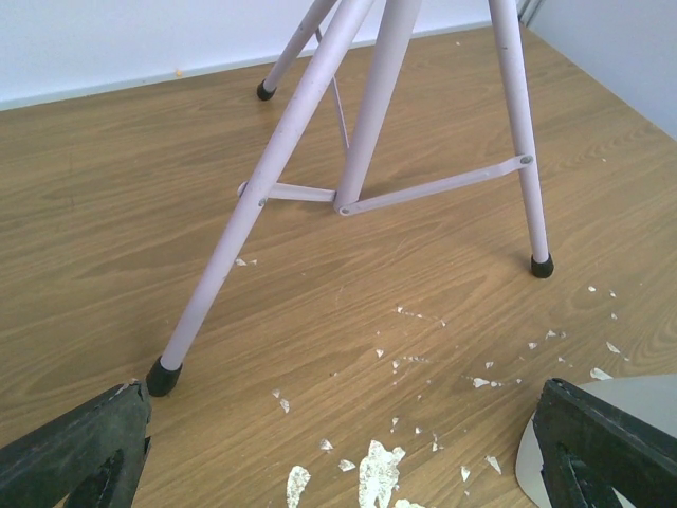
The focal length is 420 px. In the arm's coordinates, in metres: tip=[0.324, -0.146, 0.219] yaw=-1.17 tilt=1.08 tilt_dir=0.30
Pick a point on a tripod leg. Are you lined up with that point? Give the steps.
Tripod leg: pixel (527, 145)
Spot straight below the gripper: (282, 502)
Gap right in the picture: about 0.143 m
Gap up in the picture: about 0.199 m
Picture right, in the arm's axes = (cos(yaw), sin(yaw)) = (cos(-1.17), sin(-1.17)) = (0.390, -0.921)
Picture up, in the arm's axes = (-sin(yaw), cos(yaw)) = (0.921, 0.390)
Move = gap right * picture right + gap up * picture up = 0.143 * (0.390, -0.921) + 0.199 * (0.921, 0.390) = (0.239, -0.054) m
Target = tip + move = (0.324, -0.146) + (0.239, -0.054) = (0.563, -0.200) m
Distance to move = sqrt(0.239^2 + (-0.054)^2) = 0.245 m
Lined up (within 0.02 m)? 0.245 >= 0.02, so no
